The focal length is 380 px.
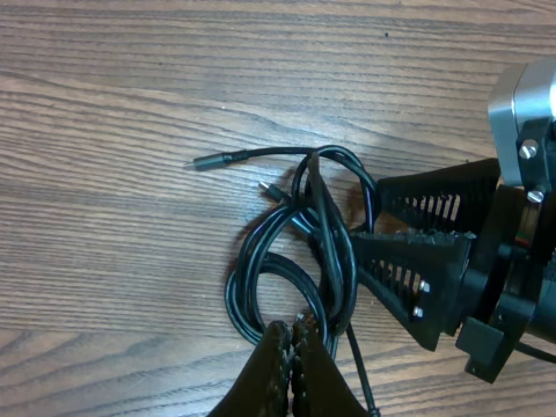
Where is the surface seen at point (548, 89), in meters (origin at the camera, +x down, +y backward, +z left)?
(-0.041, -0.124, -0.093)

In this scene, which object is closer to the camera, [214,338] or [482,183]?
[482,183]

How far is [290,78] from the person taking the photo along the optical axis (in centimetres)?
27.5

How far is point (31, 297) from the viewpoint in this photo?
244mm

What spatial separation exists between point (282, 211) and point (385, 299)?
88mm

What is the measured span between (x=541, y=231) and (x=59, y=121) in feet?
0.927

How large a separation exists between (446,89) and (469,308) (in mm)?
197

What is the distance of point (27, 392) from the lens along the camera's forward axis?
240 millimetres

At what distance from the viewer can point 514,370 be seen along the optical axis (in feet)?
0.936

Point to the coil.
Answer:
(323, 232)

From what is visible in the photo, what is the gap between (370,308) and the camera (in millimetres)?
273

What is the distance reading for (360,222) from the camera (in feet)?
0.904

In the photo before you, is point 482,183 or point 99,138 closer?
point 482,183

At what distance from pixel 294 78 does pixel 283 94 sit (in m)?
0.015

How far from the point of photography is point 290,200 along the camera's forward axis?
25.6 cm

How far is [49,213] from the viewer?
24.8 cm

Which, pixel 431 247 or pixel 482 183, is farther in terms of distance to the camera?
pixel 482 183

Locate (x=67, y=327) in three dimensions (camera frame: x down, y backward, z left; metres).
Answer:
(0.076, -0.246, 0.134)
